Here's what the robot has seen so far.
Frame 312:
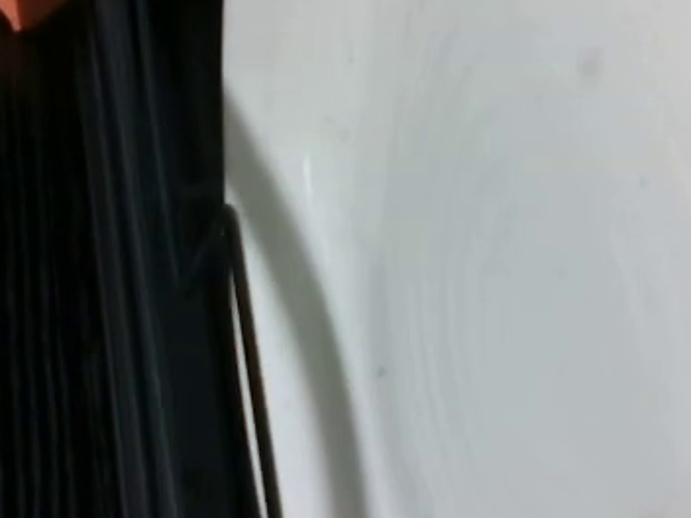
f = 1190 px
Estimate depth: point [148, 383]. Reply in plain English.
The camera is separated from point [148, 383] by 11.4 inches.

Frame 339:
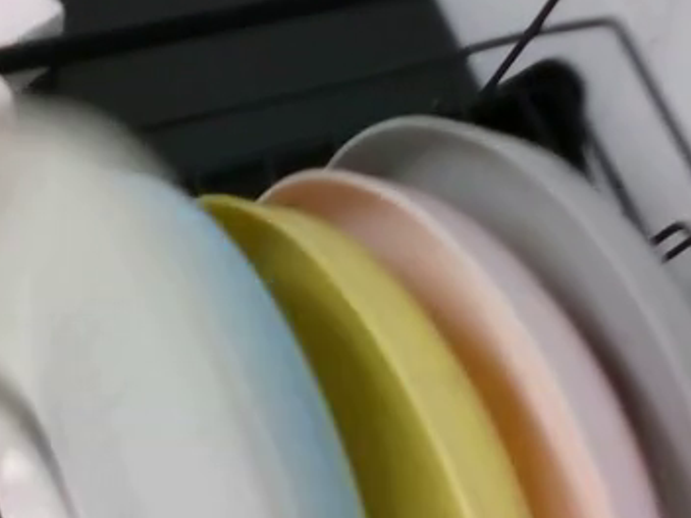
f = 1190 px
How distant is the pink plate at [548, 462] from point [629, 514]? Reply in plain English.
distance from point [629, 514] to the pink plate at [548, 462] is roughly 0.7 inches

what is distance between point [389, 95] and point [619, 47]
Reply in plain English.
The segment joining point [389, 95] and point [619, 47] has a length of 3.7 inches.

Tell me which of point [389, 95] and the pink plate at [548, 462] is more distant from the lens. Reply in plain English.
Ranking point [389, 95] and the pink plate at [548, 462] by depth, the farther comes out as point [389, 95].

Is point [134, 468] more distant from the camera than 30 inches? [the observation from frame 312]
no

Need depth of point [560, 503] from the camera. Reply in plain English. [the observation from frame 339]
Point [560, 503] has a depth from the camera of 9.6 inches.

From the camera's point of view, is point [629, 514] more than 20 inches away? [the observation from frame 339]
no

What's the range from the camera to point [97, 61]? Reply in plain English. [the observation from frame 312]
In camera coordinates, point [97, 61] has a depth of 12.6 inches.

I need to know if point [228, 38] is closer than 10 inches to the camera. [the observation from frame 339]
no

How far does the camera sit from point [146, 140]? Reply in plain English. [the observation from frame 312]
Along the camera's viewing axis, point [146, 140] is 11.8 inches out.

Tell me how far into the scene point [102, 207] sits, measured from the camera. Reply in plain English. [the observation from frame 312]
Point [102, 207] appears at a camera distance of 12.4 inches.

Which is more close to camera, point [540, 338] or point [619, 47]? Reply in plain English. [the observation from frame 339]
The nearer to the camera, of point [540, 338] and point [619, 47], is point [540, 338].

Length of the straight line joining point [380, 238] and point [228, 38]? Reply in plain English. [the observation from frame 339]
Point [228, 38] lies at a distance from point [380, 238] of about 9.4 inches.

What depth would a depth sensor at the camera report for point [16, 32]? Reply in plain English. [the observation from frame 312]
The photo places point [16, 32] at a depth of 12.8 inches.

